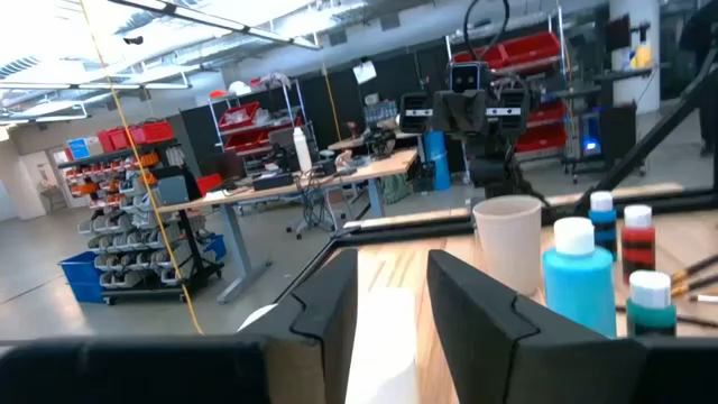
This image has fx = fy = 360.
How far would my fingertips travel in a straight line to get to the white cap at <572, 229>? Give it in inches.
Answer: About 8.7 inches straight-line.
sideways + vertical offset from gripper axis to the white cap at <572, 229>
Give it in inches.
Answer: Go 5.9 inches right and 2.2 inches down.
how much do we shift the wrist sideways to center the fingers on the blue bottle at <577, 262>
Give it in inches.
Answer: Close to 6.0 inches right.
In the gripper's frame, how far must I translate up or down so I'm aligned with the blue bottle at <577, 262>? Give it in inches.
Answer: Move the gripper 3.1 inches down.
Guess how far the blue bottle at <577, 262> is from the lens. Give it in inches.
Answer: 10.8 inches.
